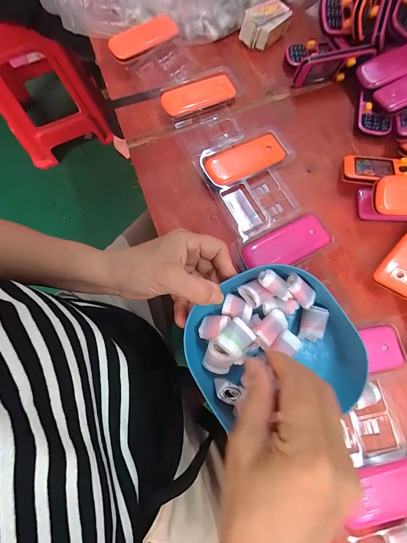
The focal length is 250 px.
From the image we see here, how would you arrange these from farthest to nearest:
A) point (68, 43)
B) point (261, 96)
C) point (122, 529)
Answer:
point (68, 43) > point (261, 96) > point (122, 529)

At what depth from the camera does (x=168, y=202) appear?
1.086 ft

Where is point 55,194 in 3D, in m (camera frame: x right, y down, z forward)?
(-0.850, -0.441, 1.445)

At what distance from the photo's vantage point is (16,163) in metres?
1.383

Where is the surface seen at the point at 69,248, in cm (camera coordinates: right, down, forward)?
(-12.6, -2.1, 23.6)

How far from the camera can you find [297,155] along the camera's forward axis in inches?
13.00

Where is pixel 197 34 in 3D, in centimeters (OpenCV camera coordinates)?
(-0.9, -35.6, 37.7)

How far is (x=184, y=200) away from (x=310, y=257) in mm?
173

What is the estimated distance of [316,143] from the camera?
1.121ft

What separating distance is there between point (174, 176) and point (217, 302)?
0.197 m

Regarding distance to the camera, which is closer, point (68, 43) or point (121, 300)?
point (121, 300)

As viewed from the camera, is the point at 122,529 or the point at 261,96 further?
the point at 261,96

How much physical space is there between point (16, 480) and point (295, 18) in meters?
0.611

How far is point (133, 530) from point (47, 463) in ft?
0.350

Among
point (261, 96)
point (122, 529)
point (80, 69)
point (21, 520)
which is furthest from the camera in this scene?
point (80, 69)

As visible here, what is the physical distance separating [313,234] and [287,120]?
0.176 meters

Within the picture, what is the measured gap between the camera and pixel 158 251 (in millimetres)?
220

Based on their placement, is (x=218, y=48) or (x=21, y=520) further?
(x=218, y=48)

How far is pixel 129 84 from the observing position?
369 millimetres

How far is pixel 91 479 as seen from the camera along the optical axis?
0.589 feet

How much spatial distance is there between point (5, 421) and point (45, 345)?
0.052 metres

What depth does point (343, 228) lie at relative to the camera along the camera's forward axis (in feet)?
1.029

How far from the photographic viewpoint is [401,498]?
234 millimetres
